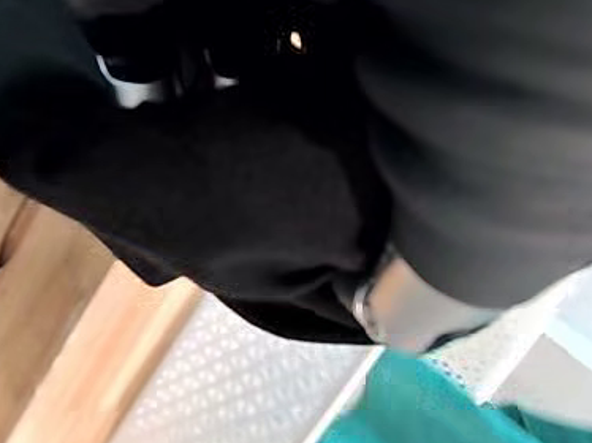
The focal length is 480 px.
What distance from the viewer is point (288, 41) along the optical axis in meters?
0.085

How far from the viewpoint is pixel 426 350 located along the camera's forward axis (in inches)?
4.15

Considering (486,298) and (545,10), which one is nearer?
(545,10)

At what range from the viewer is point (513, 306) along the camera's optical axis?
8.9 cm

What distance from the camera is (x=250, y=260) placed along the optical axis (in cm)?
9.1

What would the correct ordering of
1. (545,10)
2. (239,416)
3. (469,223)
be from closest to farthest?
(545,10), (469,223), (239,416)

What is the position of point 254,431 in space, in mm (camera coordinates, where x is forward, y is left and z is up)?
(310, 27, -132)

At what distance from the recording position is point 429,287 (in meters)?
0.085

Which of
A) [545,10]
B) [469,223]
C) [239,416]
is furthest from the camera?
[239,416]

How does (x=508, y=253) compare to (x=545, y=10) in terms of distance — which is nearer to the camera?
(x=545, y=10)

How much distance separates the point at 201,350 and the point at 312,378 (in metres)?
0.096

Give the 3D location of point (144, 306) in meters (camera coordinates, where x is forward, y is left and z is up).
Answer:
(0.344, 0.109, -0.061)

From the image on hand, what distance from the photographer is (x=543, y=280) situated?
8.2 cm

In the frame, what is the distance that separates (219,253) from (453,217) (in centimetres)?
4.2

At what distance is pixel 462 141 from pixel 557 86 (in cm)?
1.2

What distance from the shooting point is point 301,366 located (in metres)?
0.304

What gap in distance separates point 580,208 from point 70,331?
32.9 centimetres

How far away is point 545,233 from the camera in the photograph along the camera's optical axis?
0.071 metres

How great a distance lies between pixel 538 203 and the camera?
6.6 centimetres

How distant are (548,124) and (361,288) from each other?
4.8cm

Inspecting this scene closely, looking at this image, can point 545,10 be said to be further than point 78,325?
No

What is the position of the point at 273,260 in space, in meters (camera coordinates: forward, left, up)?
(0.091, 0.004, -0.007)

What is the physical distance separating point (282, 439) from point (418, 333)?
0.758 feet
